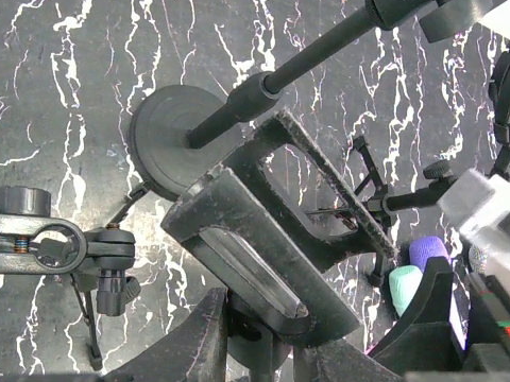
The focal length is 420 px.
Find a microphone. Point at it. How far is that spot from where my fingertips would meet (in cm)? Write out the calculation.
Where the fingertips would meet: pixel (261, 302), depth ≈ 14.9 cm
Microphone: pixel (405, 279), depth ≈ 48.7 cm
Ahead = object depth - fingertip depth = 48.7 - 14.9 = 33.8 cm
Right of the fingertips ≈ 16.5 cm
Down from the fingertips ≈ 1.4 cm
Total distance = √(ahead² + right² + down²) = √(33.8² + 16.5² + 1.4²) = 37.6 cm
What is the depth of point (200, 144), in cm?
36.5
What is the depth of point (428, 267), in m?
0.243
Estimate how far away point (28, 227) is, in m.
0.144
